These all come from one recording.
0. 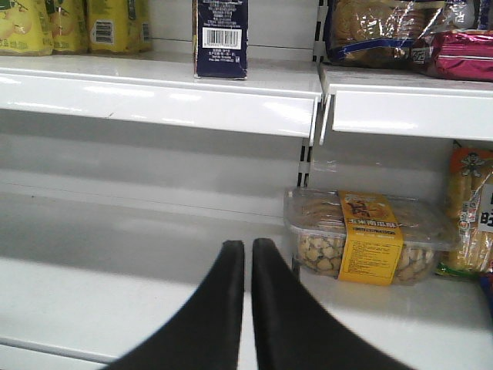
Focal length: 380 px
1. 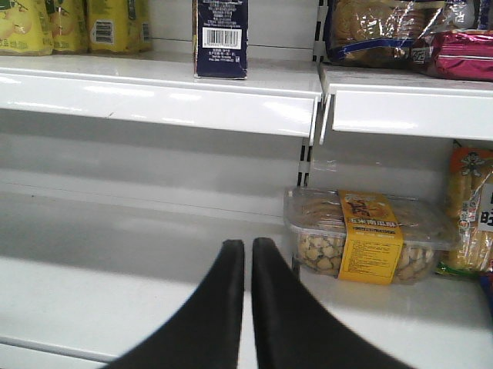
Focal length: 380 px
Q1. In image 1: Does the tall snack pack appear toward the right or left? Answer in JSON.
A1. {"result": "left"}

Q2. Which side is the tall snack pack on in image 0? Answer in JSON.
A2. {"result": "left"}

